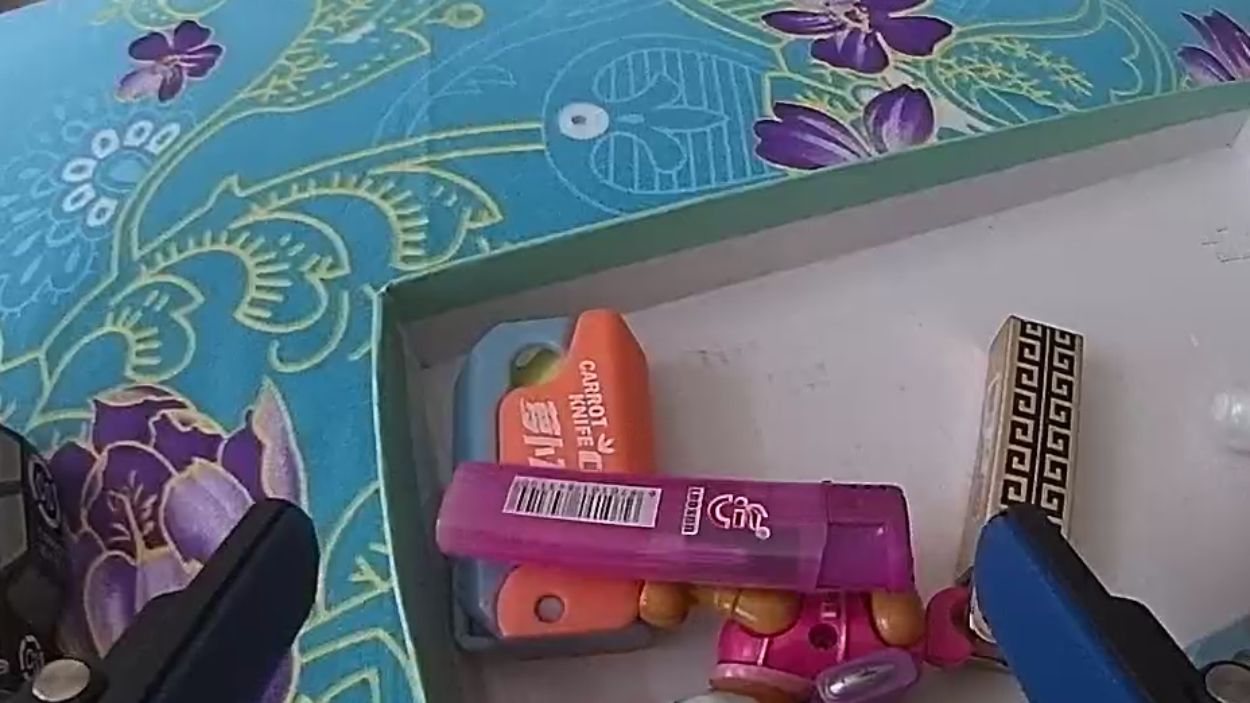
Looking at the gripper camera image, is the purple lighter @ (674, 519) narrower than 3 centimetres? yes
Going by the photo, to move the black-and-gold patterned case @ (1037, 424) to where the purple lighter @ (674, 519) is, would you go right or left? left
Which way, left or right, should the black-and-gold patterned case @ (1037, 424) be dragged across the image to reach the orange carrot knife @ (579, 411)? left
which way does the orange carrot knife @ (579, 411) need to move to get to the shallow white box @ (1138, 263)? left or right? right
Would you say the purple lighter @ (674, 519) is farther from the viewer than the shallow white box @ (1138, 263), or closer to the viewer? closer
With the shallow white box @ (1138, 263) as the reference, is the orange carrot knife @ (579, 411) down or up on screen? down
